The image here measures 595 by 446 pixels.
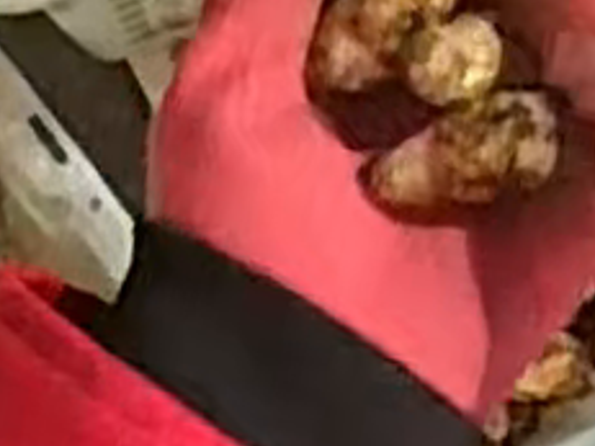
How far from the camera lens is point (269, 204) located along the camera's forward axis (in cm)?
37.2

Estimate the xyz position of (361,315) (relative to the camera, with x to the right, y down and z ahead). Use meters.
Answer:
(0.013, 0.018, 0.370)

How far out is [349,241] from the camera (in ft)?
1.24

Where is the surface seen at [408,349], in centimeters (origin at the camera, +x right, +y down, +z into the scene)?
(2.2, 2.5, 37.0)

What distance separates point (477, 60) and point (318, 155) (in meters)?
0.04

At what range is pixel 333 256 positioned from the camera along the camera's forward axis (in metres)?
0.38

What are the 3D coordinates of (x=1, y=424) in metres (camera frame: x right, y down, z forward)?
(-0.053, 0.036, 0.344)

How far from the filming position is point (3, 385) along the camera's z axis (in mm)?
346

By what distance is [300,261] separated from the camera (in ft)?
1.21

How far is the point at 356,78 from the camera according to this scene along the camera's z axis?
38.8 cm

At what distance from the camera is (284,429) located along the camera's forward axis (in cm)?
37.0

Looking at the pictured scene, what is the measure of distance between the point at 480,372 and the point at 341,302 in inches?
1.23

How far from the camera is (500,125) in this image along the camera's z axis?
1.211ft

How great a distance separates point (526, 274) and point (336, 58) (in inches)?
2.36

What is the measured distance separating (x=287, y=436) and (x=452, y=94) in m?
0.08

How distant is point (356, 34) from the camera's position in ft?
1.26
